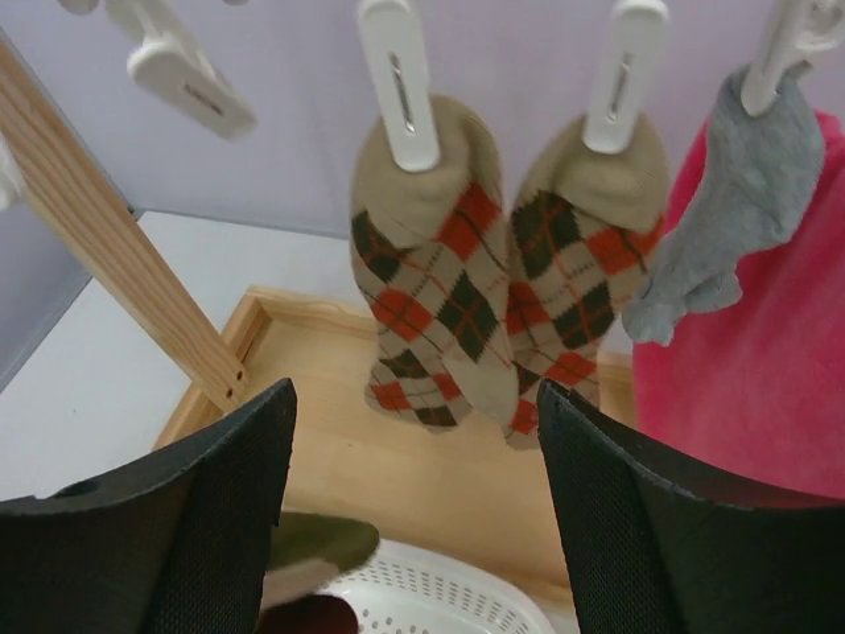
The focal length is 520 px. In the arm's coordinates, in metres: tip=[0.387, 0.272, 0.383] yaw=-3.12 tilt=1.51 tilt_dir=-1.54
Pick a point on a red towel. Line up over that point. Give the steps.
Red towel: at (779, 383)
Going straight down, the gripper lands at: (455, 581)
Offset right in the image: about 0.184 m
Offset up in the image: about 0.063 m
Image right, in the arm's axes = (cos(yaw), sin(yaw)) = (cos(-3.12), sin(-3.12)) = (-1.000, -0.022)
Image up, in the arm's axes = (-sin(yaw), cos(yaw)) = (0.022, -1.000)
Move = offset right * image right + offset up * image up = 0.184 * (-1.000, -0.022) + 0.063 * (0.022, -1.000) = (-0.183, -0.067) m
Target = tip + move = (0.387, 0.272) + (-0.183, -0.067) = (0.204, 0.205) m
Distance to move = sqrt((-0.183)^2 + (-0.067)^2) = 0.195 m
Lined up to begin with (within 0.02 m)? 0.195 >= 0.02, so no
